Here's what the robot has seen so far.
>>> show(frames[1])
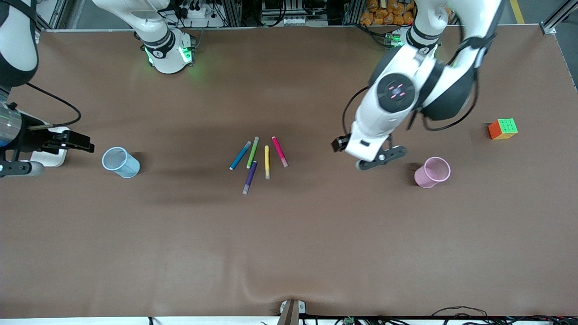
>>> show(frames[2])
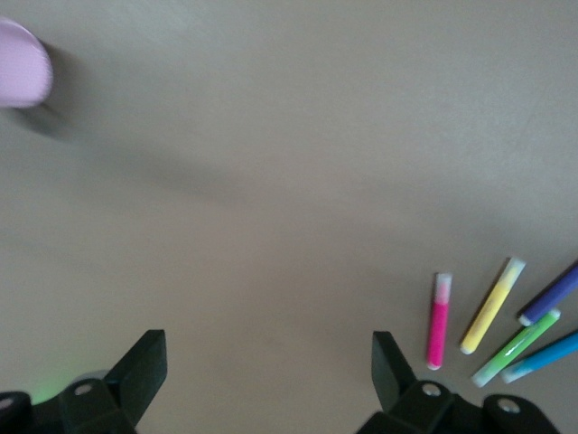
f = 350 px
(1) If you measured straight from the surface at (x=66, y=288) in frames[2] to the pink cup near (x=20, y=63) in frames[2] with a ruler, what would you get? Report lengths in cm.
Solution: about 26.1 centimetres
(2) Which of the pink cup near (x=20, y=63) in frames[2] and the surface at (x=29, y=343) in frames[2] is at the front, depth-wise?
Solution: the pink cup near (x=20, y=63) in frames[2]
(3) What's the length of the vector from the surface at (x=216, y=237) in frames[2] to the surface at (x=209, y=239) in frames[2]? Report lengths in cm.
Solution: about 0.9 centimetres
